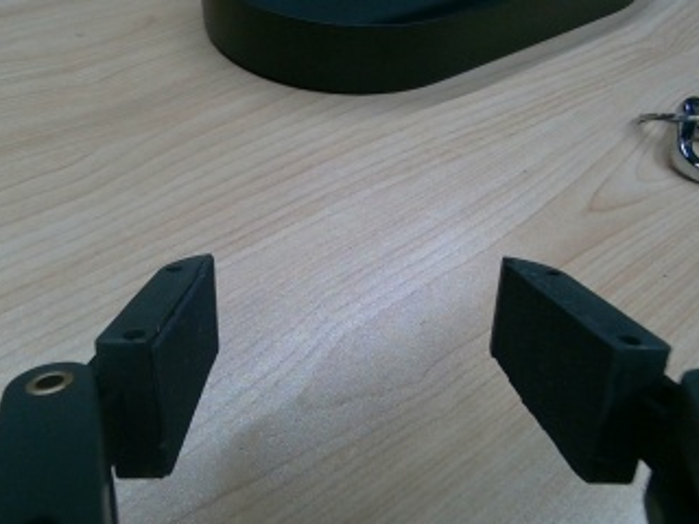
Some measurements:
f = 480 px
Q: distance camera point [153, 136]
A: ~18.6 centimeters.
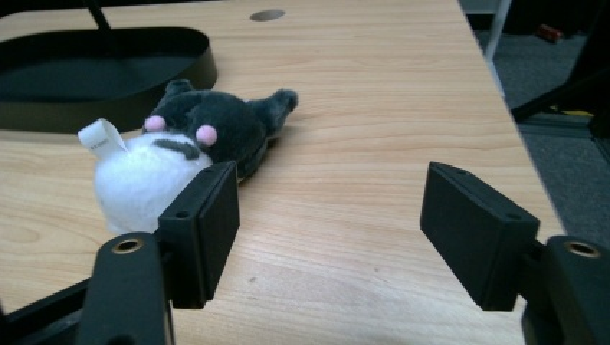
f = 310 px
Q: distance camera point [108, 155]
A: ~14.0 centimeters.
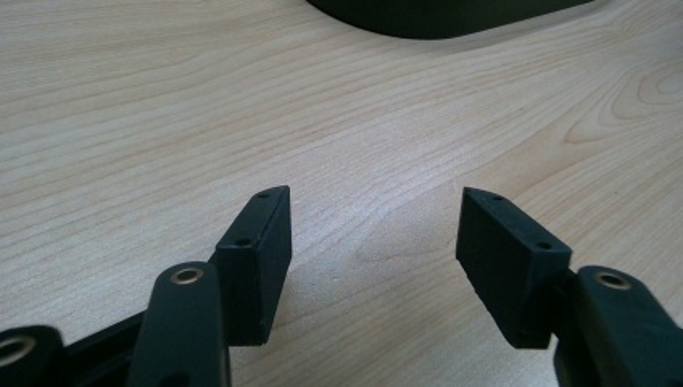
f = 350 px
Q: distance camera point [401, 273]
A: ~12.3 centimeters.
